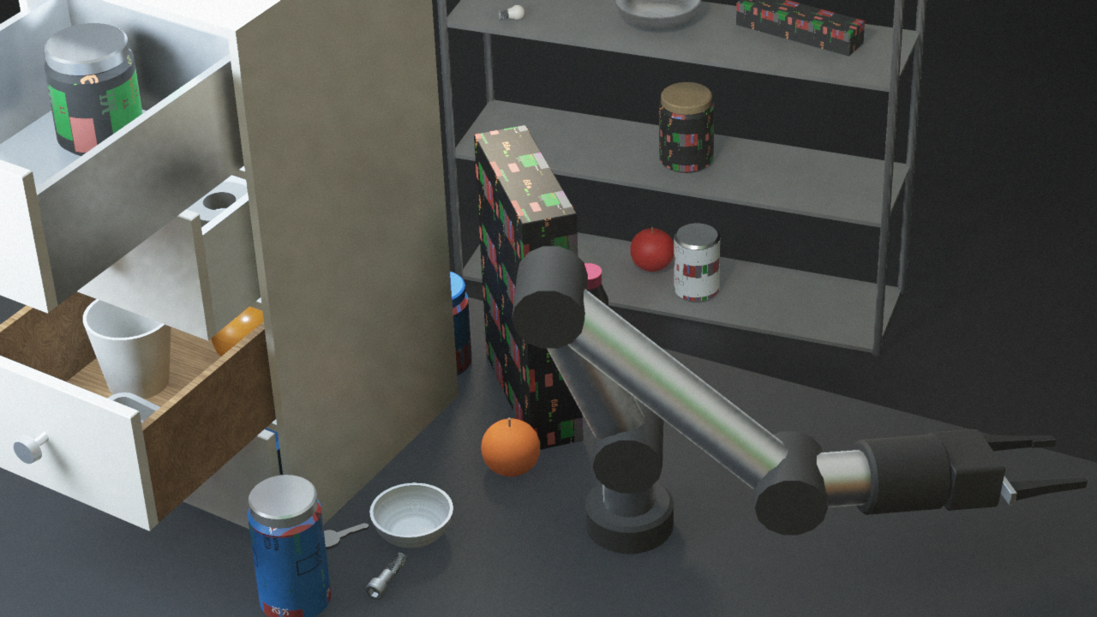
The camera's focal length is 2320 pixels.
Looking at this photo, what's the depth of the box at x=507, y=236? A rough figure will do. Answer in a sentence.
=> The image puts the box at x=507, y=236 at a depth of 2.3 m.
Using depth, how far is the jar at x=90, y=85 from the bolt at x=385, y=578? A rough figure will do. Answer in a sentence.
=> A string stretched from the jar at x=90, y=85 to the bolt at x=385, y=578 would measure 0.6 m.
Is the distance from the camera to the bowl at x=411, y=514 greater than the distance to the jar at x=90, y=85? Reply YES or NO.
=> YES
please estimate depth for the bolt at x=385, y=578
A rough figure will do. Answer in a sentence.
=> Seen from the camera, the bolt at x=385, y=578 lies at a depth of 2.2 m.
